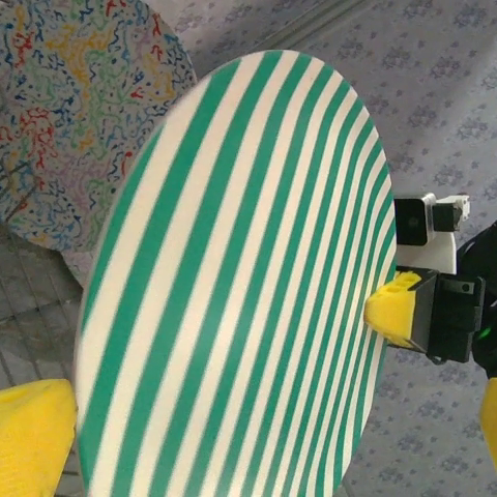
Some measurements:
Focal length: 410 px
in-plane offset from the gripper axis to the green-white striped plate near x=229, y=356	Left by 1.8 cm / down by 3.2 cm
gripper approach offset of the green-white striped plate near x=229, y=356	5.3 cm
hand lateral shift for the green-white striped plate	Left by 1.8 cm
